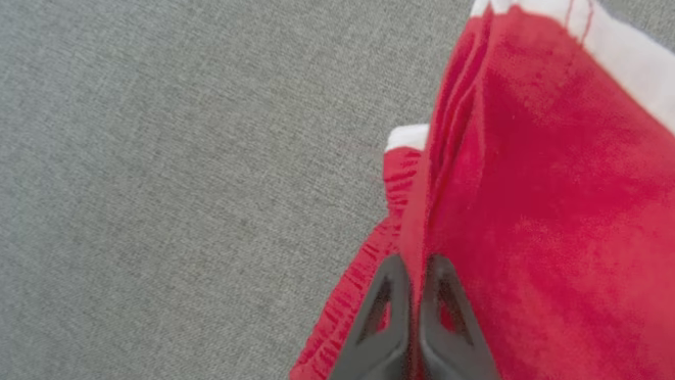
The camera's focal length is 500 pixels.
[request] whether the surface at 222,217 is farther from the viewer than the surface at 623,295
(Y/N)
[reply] Y
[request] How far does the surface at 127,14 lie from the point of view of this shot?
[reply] Around 0.211 meters.
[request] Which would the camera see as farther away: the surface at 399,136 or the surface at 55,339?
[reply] The surface at 55,339.
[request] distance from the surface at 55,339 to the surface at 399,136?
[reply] About 0.142 meters.
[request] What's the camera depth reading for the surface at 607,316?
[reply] Roughly 0.142 meters.
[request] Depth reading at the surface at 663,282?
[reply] That's 0.140 meters.
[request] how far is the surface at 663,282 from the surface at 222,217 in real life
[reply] Around 0.147 meters.
